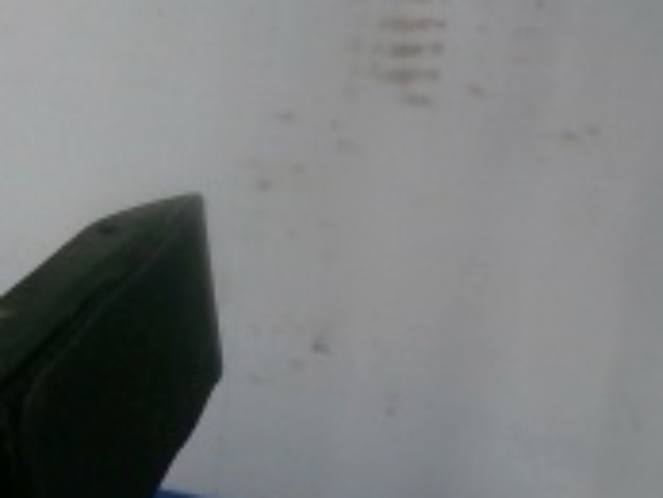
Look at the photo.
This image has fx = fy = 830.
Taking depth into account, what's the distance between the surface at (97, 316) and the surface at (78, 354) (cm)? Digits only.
0.4
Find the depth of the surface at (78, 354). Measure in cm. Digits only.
7.3
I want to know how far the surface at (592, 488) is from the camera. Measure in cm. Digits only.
35.4
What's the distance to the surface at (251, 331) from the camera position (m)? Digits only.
0.392
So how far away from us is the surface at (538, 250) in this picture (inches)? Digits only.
13.8
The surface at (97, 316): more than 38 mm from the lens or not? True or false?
True.
